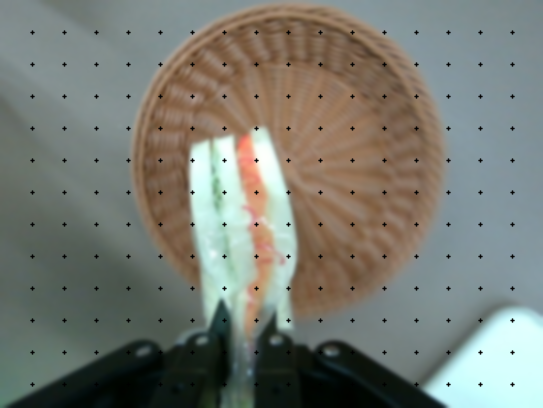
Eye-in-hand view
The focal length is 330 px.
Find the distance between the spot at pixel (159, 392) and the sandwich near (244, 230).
3.0 inches
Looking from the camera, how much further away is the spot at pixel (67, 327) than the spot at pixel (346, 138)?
3.4 inches
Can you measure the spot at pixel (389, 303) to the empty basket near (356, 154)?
7.0 inches
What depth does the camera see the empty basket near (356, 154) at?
13.1 inches
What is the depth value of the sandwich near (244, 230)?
5.9 inches
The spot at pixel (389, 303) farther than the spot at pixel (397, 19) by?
2.2 inches
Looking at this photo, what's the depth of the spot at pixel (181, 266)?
13.2 inches
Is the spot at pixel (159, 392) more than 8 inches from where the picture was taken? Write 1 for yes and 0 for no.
0
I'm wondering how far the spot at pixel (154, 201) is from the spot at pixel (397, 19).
11.9 inches
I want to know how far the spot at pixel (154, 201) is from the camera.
13.1 inches
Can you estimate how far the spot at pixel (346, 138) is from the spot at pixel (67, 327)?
16.3 inches
